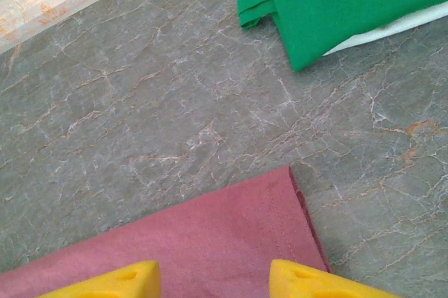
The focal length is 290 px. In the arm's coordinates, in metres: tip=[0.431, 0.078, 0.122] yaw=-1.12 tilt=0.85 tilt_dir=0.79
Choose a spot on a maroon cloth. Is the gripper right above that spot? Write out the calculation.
Maroon cloth: pixel (214, 244)
Spot straight below the gripper: (272, 269)
Error right in the picture ≈ -0.038 m
Error up in the picture ≈ 0.016 m
Picture right, in the arm's axes = (cos(yaw), sin(yaw)) = (cos(-1.12), sin(-1.12)) = (0.436, -0.900)
Picture up, in the arm's axes = (-sin(yaw), cos(yaw)) = (0.900, 0.436)
Move = error right · picture right + error up · picture up = -0.038 · (0.436, -0.900) + 0.016 · (0.900, 0.436) = (-0.002, 0.041) m
Target = tip + move = (0.431, 0.078) + (-0.002, 0.041) = (0.429, 0.119) m
Length of the move = √((-0.002)² + 0.041²) = 0.041 m
Lined up (within 0.02 m)? 0.041 ≥ 0.02, so no
